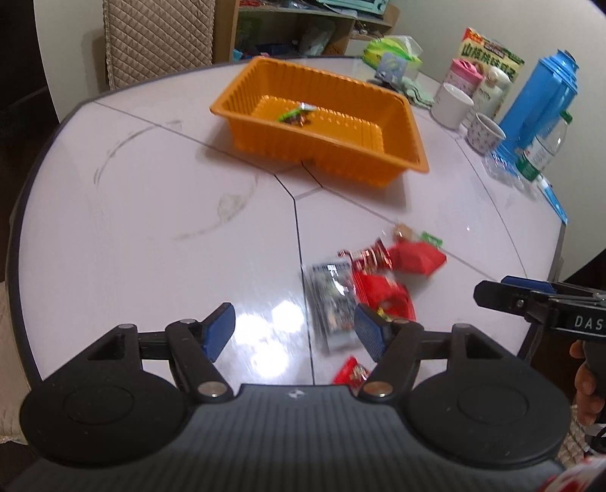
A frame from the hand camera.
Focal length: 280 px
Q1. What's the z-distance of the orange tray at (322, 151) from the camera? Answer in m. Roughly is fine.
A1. 0.33 m

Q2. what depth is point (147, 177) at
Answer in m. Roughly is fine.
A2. 0.30 m

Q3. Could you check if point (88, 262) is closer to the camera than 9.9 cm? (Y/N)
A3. N

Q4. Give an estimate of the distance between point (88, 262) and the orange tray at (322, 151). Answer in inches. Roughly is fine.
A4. 12 in

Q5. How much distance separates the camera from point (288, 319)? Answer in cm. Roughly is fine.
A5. 25 cm

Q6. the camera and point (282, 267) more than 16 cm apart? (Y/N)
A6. Y

